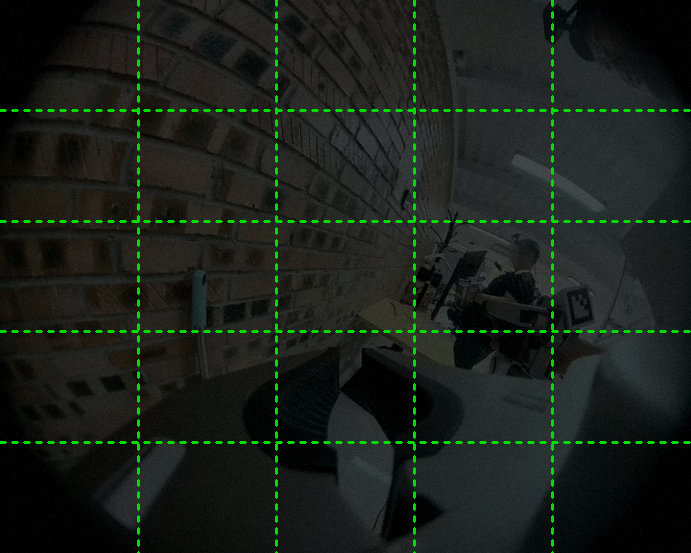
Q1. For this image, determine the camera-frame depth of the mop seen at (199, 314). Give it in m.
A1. 0.210

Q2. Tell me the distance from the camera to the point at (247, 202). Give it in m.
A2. 0.232

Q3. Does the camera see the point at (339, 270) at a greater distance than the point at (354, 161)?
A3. Yes

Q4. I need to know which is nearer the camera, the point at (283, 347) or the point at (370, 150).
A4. point at (370, 150)

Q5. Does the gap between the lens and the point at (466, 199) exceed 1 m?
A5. Yes

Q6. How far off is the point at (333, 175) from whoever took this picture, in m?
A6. 0.351

